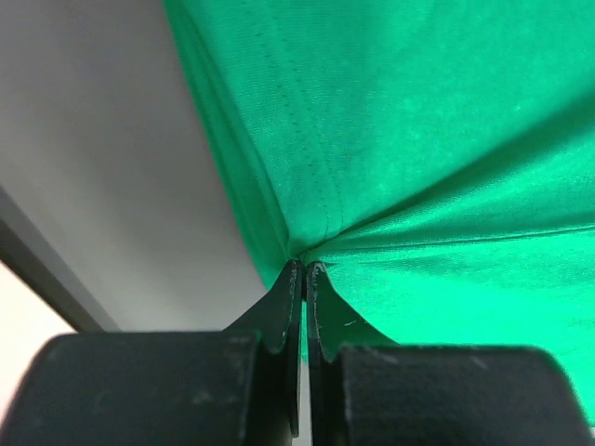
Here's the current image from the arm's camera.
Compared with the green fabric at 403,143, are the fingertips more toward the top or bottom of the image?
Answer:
Bottom
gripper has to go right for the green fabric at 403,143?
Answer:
Yep
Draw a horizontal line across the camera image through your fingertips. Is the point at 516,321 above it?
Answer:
Nope
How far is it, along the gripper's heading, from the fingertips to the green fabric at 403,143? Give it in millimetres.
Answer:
21 millimetres
